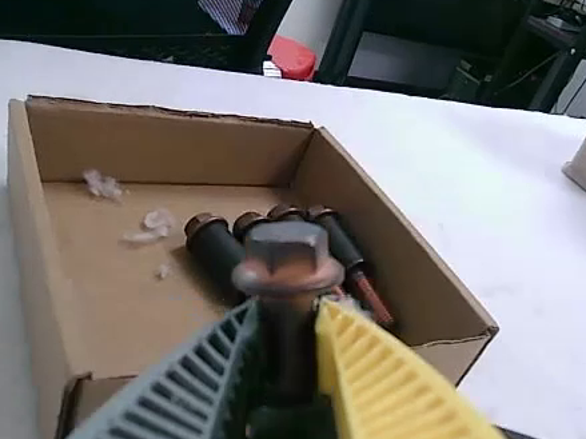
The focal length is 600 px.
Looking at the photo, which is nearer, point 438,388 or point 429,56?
point 438,388

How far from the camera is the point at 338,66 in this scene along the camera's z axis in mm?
2305

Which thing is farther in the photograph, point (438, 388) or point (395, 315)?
point (395, 315)

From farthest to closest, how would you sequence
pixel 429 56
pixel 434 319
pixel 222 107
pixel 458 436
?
pixel 429 56 → pixel 222 107 → pixel 434 319 → pixel 458 436

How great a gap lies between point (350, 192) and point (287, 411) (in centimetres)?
25.4

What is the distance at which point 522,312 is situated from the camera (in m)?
0.38

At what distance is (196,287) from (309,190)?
120mm

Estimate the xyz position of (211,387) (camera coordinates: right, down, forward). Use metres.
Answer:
(-0.014, 0.028, 0.102)

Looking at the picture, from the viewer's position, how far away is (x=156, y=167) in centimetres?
37.8

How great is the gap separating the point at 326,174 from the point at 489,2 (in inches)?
88.16

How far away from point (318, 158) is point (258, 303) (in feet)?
0.91

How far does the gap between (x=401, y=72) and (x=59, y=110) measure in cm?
234.1

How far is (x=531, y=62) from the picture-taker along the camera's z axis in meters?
2.29

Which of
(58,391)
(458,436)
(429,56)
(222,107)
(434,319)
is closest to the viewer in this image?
(458,436)

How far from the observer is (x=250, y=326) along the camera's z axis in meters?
0.12

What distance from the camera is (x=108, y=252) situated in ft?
1.06

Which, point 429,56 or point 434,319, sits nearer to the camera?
point 434,319

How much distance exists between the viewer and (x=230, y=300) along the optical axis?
314 millimetres

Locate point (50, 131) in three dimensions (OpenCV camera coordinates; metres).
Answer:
(-0.134, -0.049, 0.337)

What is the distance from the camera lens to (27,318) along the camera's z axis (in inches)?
10.15

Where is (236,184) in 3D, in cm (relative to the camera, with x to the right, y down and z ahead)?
(-3.8, -2.4, 40.9)

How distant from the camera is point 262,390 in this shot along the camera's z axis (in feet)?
0.41
